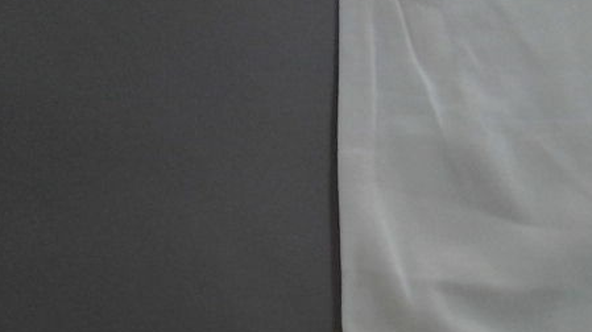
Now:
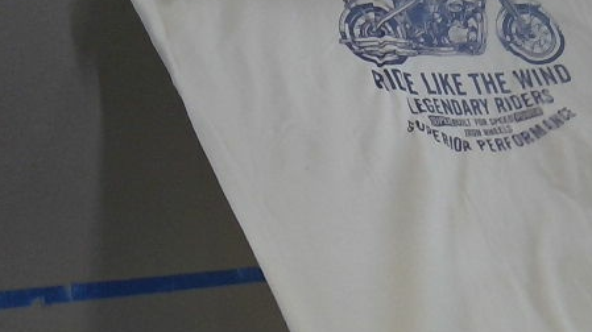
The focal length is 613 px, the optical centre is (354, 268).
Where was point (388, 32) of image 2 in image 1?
out of view
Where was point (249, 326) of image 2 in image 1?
out of view
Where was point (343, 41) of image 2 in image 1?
out of view
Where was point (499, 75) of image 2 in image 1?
out of view
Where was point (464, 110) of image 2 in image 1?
out of view
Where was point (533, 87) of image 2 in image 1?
out of view
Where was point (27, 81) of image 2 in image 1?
[108, 79]
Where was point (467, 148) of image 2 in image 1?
out of view
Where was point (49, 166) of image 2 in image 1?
[140, 263]
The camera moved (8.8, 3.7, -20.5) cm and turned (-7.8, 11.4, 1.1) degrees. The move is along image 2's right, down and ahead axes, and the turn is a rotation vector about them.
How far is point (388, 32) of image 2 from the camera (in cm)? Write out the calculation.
In image 1: out of view, so can't triangulate
Depth by eye ≈ 39.3 cm
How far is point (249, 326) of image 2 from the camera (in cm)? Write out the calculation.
In image 1: out of view, so can't triangulate
Depth by eye ≈ 37.8 cm
